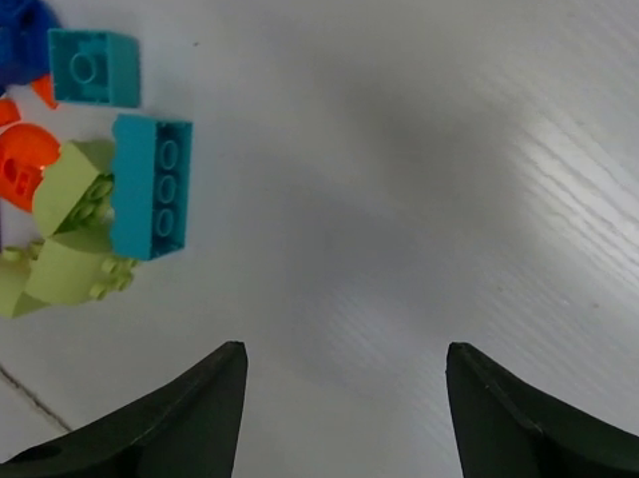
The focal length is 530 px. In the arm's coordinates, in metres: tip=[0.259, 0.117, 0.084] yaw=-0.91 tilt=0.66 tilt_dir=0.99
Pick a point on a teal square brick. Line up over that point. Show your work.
Teal square brick: at (94, 63)
Where the gripper would land: (399, 275)
Error right in the image ≈ -0.134 m
Error up in the image ≈ 0.095 m
Image right, in the arm's axes = (cos(yaw), sin(yaw)) = (cos(-0.91), sin(-0.91)) = (0.614, -0.790)
Image up, in the arm's axes = (-sin(yaw), cos(yaw)) = (0.790, 0.614)
Move = error right × image right + error up × image up = -0.134 × (0.614, -0.790) + 0.095 × (0.790, 0.614) = (-0.007, 0.164) m
Target = tip + move = (0.259, 0.117) + (-0.007, 0.164) = (0.252, 0.281) m
Distance to move = √((-0.007)² + 0.164²) = 0.164 m
Lined up to begin with (within 0.02 m)? 0.164 ≥ 0.02, so no
